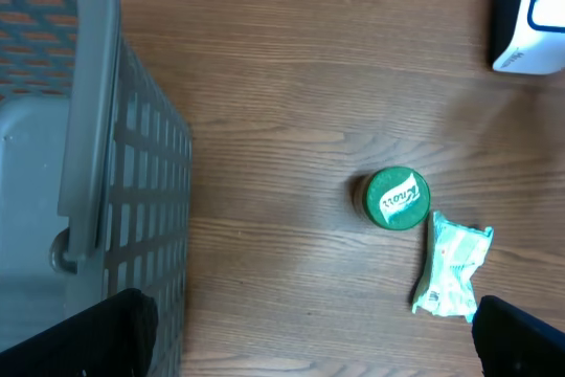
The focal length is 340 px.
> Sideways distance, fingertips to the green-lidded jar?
Lining my fingers up with the green-lidded jar takes a sideways move of 80 millimetres to the right.
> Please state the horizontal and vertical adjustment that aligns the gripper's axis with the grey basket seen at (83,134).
To center the grey basket seen at (83,134) on the tool axis, the gripper moves 99 millimetres to the left and 29 millimetres up.
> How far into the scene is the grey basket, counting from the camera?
Looking through the camera, the grey basket is about 148 millimetres away.
